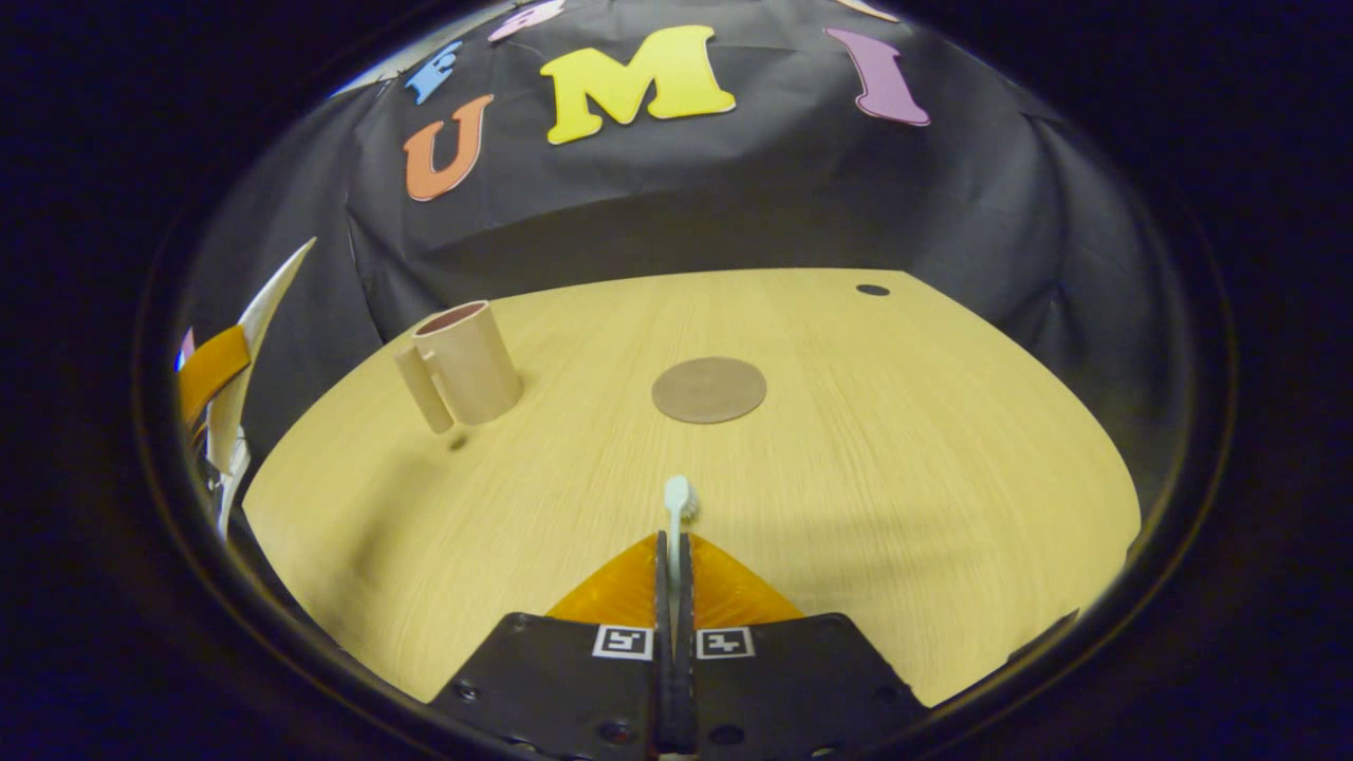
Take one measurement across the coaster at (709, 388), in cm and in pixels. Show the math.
Real size ≈ 8.7 cm
Edges: (651, 390), (766, 390)
Size in pixels = 766 - 651 = 115 px
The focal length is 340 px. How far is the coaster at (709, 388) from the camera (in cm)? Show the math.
Depth = focal length * real size / size in pixels = 340 * 8.7 / 115 = 25.7 cm
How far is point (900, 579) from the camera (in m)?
0.106
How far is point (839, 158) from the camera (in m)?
0.371
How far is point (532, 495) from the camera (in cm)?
17.9
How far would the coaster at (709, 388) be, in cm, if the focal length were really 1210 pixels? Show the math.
Depth = focal length * real size / size in pixels = 1210 * 8.7 / 115 = 91.5 cm
